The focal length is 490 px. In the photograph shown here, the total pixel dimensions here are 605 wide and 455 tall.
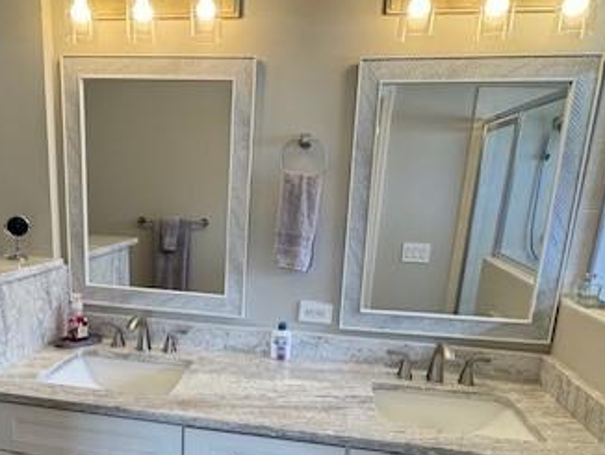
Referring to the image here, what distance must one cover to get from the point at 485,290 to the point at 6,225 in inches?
65.8

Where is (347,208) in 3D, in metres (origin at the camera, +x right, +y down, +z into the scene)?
(0.14, -0.05, 1.69)

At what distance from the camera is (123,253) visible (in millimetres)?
1763

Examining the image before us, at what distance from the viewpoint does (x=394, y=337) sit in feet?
5.59

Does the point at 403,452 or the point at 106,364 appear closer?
the point at 403,452

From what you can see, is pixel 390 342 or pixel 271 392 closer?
pixel 271 392

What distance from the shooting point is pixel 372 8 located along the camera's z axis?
165 cm

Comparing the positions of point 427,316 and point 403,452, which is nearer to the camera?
point 403,452

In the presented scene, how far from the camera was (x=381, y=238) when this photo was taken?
170 centimetres

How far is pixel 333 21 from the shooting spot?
1661 millimetres

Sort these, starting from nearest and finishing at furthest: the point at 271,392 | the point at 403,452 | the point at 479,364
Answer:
the point at 403,452 < the point at 271,392 < the point at 479,364

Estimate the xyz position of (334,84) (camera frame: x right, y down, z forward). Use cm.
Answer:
(9, -44, 168)

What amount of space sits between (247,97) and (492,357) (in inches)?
46.4

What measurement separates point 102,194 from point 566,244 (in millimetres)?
1557

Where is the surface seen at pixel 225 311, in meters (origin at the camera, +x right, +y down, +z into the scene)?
(-0.29, 0.31, 1.73)

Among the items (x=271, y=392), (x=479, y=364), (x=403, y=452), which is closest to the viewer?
(x=403, y=452)

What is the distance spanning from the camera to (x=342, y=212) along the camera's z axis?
5.58ft

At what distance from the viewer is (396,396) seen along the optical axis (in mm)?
1554

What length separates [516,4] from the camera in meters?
1.61

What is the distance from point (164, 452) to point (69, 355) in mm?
552

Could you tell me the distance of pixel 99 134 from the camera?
1721mm

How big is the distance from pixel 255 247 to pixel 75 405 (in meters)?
0.79

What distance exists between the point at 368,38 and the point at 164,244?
950mm
